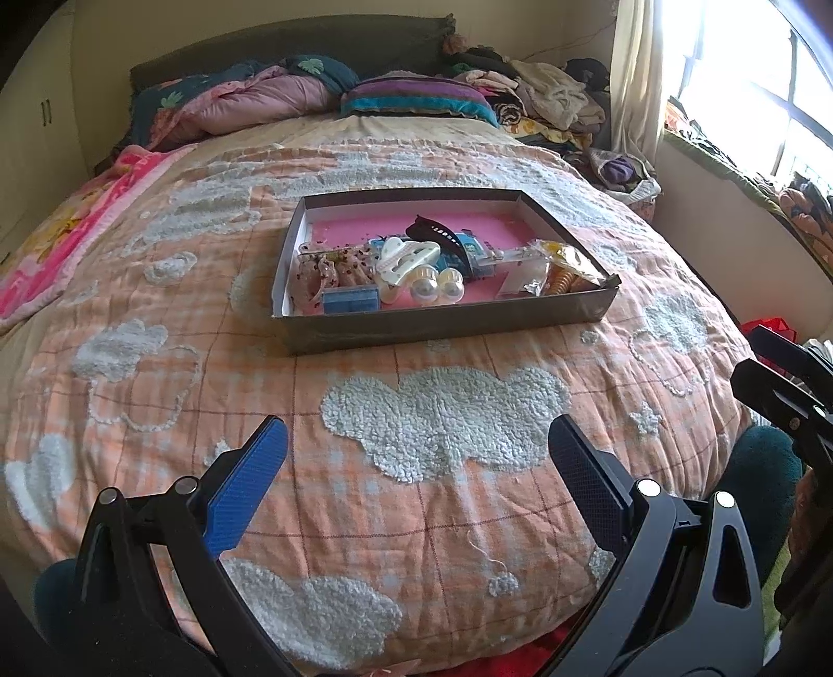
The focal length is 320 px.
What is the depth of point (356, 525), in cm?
16.1
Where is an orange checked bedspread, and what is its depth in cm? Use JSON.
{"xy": [364, 494], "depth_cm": 17.3}
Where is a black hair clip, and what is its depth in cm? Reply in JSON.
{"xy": [434, 229], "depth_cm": 32.4}
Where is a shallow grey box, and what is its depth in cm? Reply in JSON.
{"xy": [447, 323], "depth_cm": 24.2}
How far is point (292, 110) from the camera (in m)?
1.001
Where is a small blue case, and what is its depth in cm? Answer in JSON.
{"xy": [350, 301], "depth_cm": 23.3}
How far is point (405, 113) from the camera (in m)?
1.021
